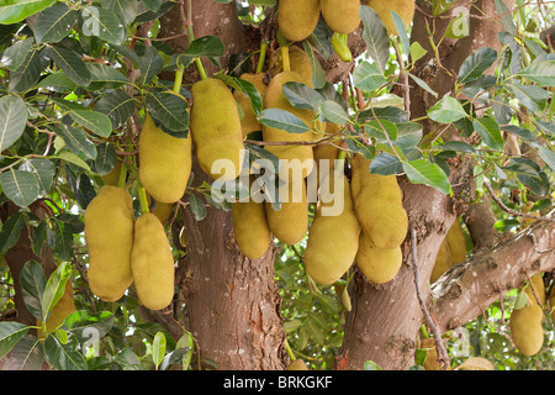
Teleop here, how wide is the jackfruit located at x=110, y=242 so I can set the jaws? In centimetres, please. 14 centimetres, roughly.
how far away is the jackfruit located at x=110, y=242 from the camera in this shot
In centimetres, please. Estimated at 284 centimetres.
what depth is the small twig located at x=424, y=310 at
In centimetres, please. Close to 320 centimetres.
